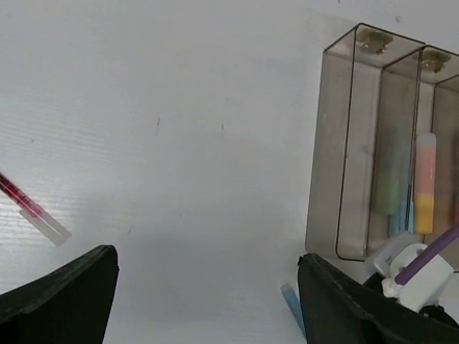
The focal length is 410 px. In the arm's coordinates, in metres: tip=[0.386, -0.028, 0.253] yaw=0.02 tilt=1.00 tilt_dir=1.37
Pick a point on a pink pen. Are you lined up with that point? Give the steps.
Pink pen: pixel (32, 212)
Spot straight below the gripper: (130, 248)
Gap right in the picture ≈ -0.084 m
Gap up in the picture ≈ 0.030 m
Picture right, in the arm's axes = (cos(yaw), sin(yaw)) = (cos(0.02), sin(0.02)) = (1.000, 0.020)
Picture up, in the arm's axes = (-sin(yaw), cos(yaw)) = (-0.020, 1.000)
Move = gap right × picture right + gap up × picture up = -0.084 × (1.000, 0.020) + 0.030 × (-0.020, 1.000) = (-0.085, 0.028) m
Target = tip + move = (0.386, -0.028) + (-0.085, 0.028) = (0.301, 0.000) m
Distance to move = √((-0.085)² + 0.028²) = 0.089 m
Lined up (within 0.02 m)? 0.089 ≥ 0.02, so no
